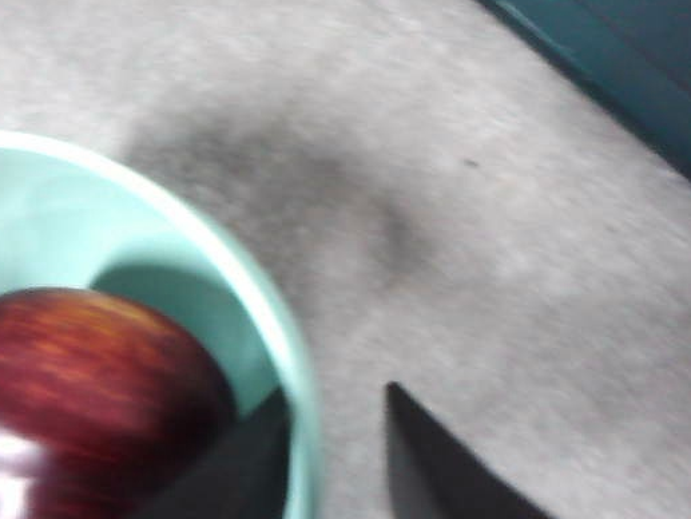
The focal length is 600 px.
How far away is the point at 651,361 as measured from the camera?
0.458ft

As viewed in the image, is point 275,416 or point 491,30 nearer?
point 275,416

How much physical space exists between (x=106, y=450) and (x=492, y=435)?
0.088 m

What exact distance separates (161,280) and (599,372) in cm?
10.7

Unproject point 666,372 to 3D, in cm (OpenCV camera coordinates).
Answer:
(7.3, 2.6, 13.9)

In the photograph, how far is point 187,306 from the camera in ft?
0.488

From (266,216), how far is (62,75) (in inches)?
2.66

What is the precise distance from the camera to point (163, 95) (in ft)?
0.511

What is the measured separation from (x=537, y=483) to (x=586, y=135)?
0.083m

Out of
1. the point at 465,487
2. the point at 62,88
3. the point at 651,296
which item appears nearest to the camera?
the point at 465,487

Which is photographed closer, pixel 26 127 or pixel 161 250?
pixel 161 250

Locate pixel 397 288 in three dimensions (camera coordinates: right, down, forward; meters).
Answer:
(0.013, 0.007, 0.149)

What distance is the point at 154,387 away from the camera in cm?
11.7

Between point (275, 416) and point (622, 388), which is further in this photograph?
point (622, 388)

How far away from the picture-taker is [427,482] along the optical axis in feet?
0.279

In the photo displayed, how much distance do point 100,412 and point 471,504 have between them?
68mm

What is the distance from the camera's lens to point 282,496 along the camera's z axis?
0.110m

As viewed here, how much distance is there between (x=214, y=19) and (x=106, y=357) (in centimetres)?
8.9

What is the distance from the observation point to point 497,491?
8.1 centimetres

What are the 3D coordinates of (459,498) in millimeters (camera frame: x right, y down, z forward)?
(15, 31, 79)

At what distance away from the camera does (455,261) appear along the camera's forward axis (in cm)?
14.6

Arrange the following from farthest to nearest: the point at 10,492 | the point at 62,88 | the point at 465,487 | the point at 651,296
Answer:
1. the point at 62,88
2. the point at 651,296
3. the point at 10,492
4. the point at 465,487

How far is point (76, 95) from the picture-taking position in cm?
16.0
